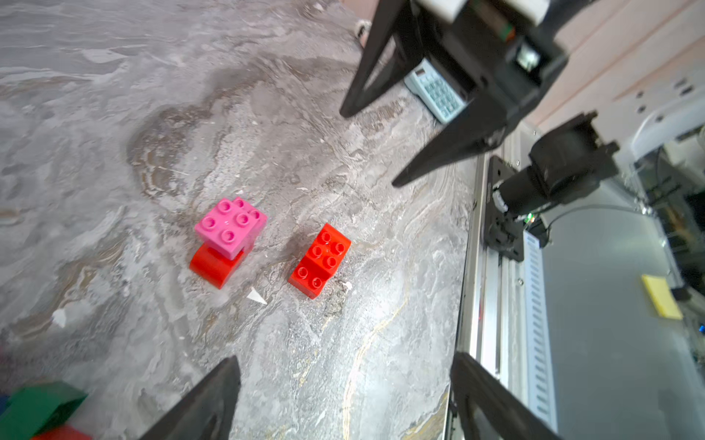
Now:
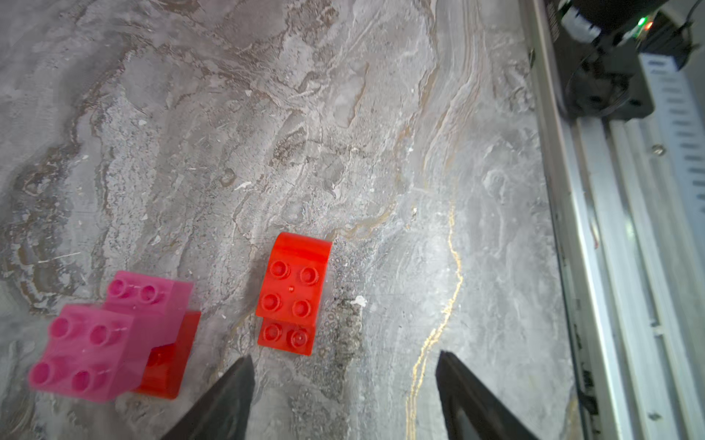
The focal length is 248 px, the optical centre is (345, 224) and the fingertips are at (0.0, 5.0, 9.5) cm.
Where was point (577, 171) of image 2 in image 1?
[480, 273]
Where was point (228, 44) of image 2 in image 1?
[319, 109]
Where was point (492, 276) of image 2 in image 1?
[423, 306]
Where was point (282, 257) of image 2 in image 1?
[329, 232]
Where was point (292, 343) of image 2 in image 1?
[312, 283]
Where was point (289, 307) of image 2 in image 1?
[324, 259]
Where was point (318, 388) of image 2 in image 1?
[309, 323]
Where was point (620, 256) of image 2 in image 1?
[489, 327]
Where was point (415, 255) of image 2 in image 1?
[386, 275]
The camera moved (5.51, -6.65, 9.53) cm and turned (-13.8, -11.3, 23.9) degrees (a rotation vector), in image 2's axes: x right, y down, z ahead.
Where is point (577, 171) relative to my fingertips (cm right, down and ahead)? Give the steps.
Same point in image 1: (480, 273)
Lens distortion: small, but non-square pixels can throw off triangulation
Estimated depth ≈ 20.0 cm
Right of the camera ≈ 18.8 cm
Down from the camera ≈ -4.1 cm
Offset = (right, down, depth) - fingertips = (18.8, -4.1, 20.0) - (0.0, 5.0, 9.5) = (18.8, -9.1, 10.5) cm
If I closed now, would that point be between the fingertips? no
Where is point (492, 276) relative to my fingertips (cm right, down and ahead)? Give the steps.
Same point in image 1: (423, 306)
Lens distortion: small
With the camera's turn undone = (423, 306) rotated by (13.8, 11.3, -23.9) degrees = (493, 199)
Parallax in y = 199 - 276 = -77 px
Pixels from centre = 199 - 224 = -25 px
Depth = (focal length × move down - pixels from centre × move ahead) / parallax = (248 × (-6.65) - (-25) × 9.53) / (-77) = (-1649.2 - (-238.25)) / (-77) = -1410.95 / (-77) = 18.3 cm
Right of the camera ≈ 10.8 cm
Down from the camera ≈ 3.6 cm
Offset = (right, down, depth) - fingertips = (10.8, 3.6, 18.3) - (0.0, 5.0, 9.5) = (10.8, -1.4, 8.8) cm
If I closed now, would that point be between the fingertips? no
